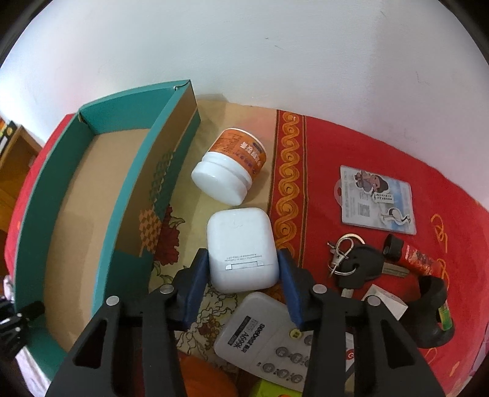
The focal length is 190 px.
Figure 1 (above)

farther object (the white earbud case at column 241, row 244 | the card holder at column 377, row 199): card holder
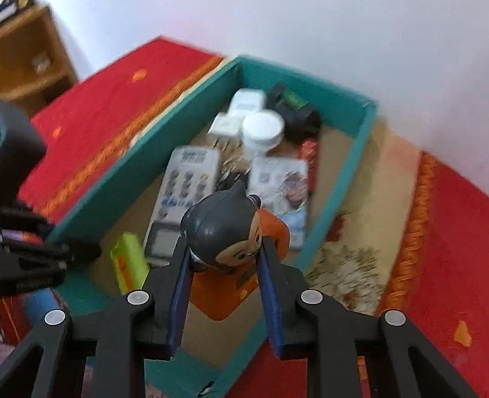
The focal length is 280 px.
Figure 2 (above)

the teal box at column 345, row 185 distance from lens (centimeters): 21.5
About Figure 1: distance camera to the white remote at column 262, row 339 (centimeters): 9.1
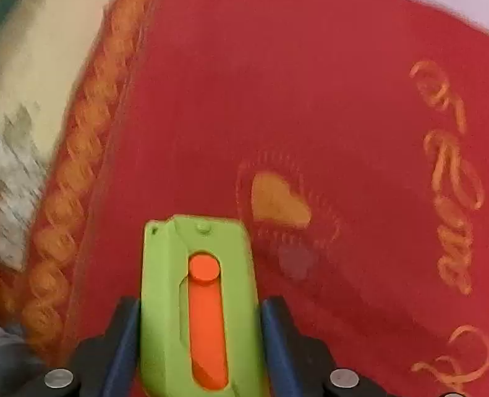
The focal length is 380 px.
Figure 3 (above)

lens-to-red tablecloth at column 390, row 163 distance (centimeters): 17.6
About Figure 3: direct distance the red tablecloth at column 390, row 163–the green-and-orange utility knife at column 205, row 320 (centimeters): 11.9
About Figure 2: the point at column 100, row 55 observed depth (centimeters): 72.9
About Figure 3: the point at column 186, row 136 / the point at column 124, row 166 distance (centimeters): 3.1
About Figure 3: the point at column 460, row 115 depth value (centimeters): 19.3
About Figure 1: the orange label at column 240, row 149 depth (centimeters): 11.7
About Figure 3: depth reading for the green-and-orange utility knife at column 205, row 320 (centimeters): 10.8
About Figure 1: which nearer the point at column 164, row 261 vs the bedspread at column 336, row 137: point at column 164, row 261
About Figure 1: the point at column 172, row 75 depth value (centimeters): 16.7
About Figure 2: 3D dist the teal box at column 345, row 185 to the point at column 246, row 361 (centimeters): 14.8
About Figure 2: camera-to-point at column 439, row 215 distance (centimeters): 25.0
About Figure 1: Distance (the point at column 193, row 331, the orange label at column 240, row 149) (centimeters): 12.8
